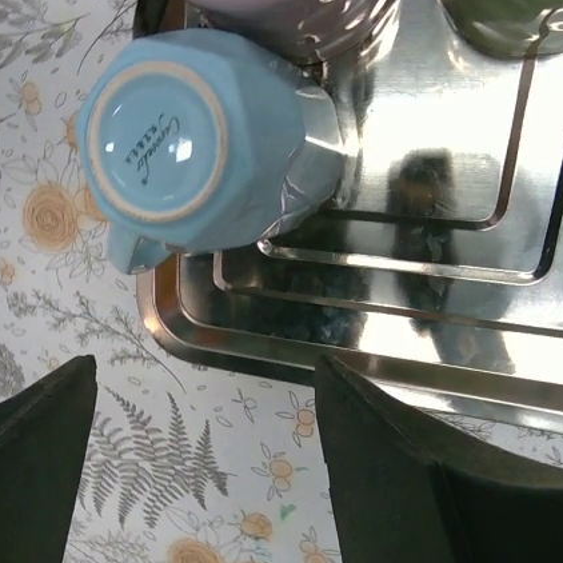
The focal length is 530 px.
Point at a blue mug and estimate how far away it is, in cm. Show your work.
Pixel: (210, 139)
Endpoints: (181, 31), (236, 245)
Size in the image = sqrt((236 - 181)^2 + (245 - 31)^2) = 221 px
Physical size: about 6.9 cm
Depth = focal length * physical size / size in the image = 530 * 6.9 / 221 = 16.5 cm
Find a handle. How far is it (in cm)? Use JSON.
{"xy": [132, 252], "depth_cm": 21.9}
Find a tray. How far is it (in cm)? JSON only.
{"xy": [458, 272], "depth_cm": 23.9}
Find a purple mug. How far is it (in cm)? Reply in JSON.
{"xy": [307, 19], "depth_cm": 17.9}
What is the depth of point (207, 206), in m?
0.157
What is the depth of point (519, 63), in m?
0.211
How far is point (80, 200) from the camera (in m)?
0.302
